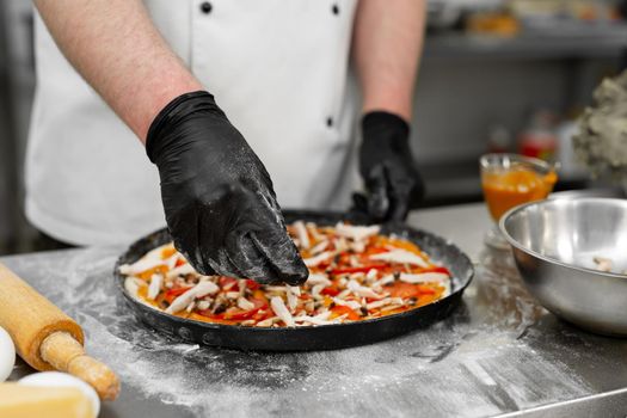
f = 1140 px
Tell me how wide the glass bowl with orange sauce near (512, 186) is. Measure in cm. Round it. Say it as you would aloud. Eight centimetres
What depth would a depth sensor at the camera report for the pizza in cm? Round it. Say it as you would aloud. One hundred five centimetres
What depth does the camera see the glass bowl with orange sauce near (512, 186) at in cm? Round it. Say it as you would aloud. One hundred twenty-four centimetres
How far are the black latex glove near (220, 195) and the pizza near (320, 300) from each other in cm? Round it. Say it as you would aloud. Sixteen centimetres
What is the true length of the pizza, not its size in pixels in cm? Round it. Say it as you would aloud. Thirty-one centimetres
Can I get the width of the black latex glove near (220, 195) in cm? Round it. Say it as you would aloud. Ten centimetres
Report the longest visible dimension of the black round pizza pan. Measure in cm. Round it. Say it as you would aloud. Twenty-nine centimetres
